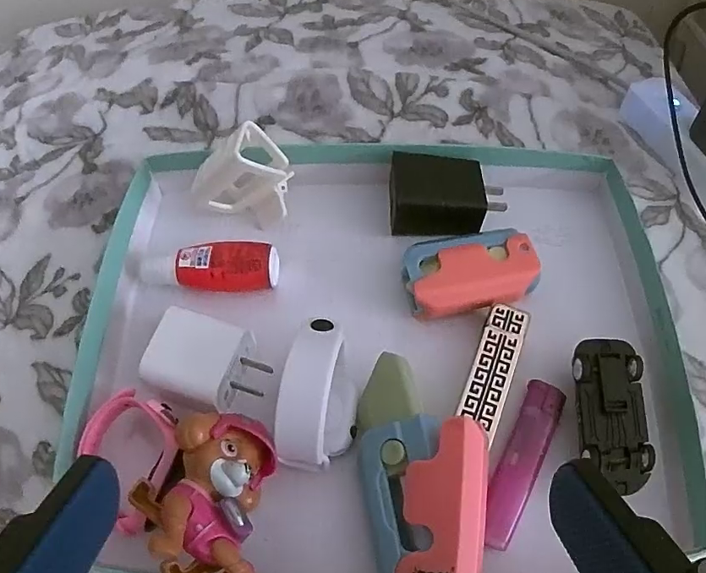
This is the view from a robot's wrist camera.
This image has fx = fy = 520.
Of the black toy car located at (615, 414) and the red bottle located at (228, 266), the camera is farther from the red bottle.
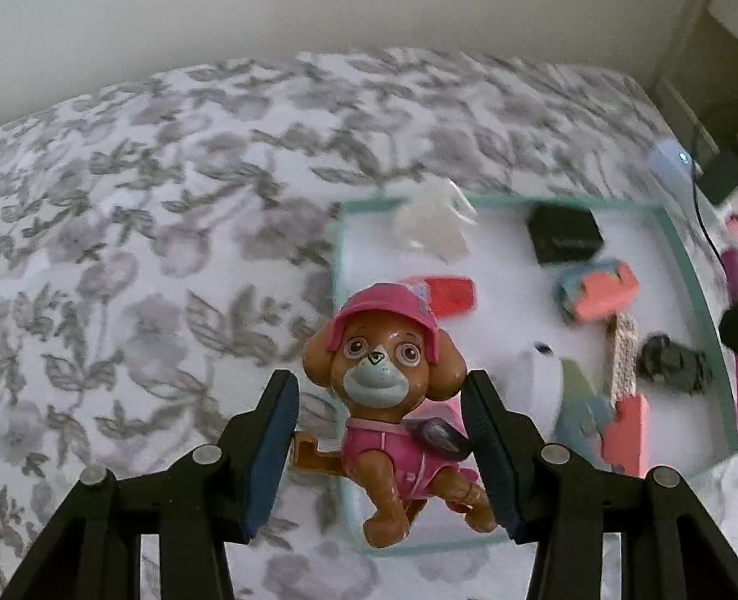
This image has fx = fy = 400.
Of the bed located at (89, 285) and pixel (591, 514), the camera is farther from the bed located at (89, 285).
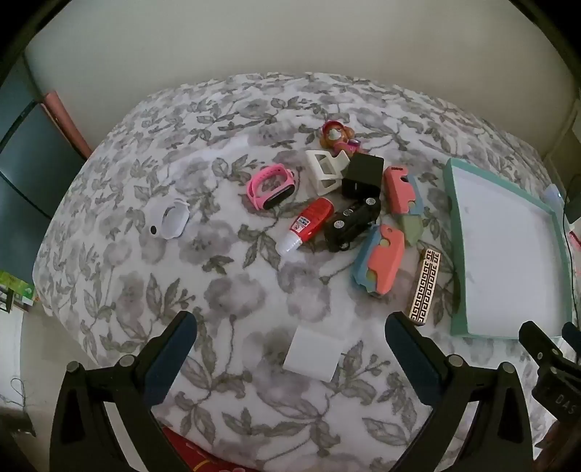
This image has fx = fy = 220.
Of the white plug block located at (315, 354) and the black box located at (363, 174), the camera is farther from the black box.
